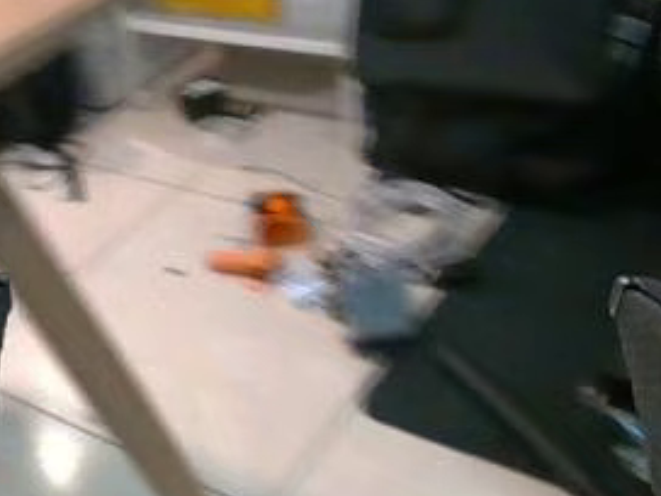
I'm trying to tell which is farther from the camera, the point at (110, 380) or the point at (392, 407). The point at (392, 407)
Compare the depth of the point at (329, 431) and the point at (144, 460). Which is farther? The point at (329, 431)
I'm wondering how far the point at (329, 431) is from the point at (110, 380). (Unit: mm) Roughly is fine. 497 millimetres
how far is the point at (392, 407) from the point at (144, 460) in real life
(Unit: mm) Roughly is fine. 480 millimetres
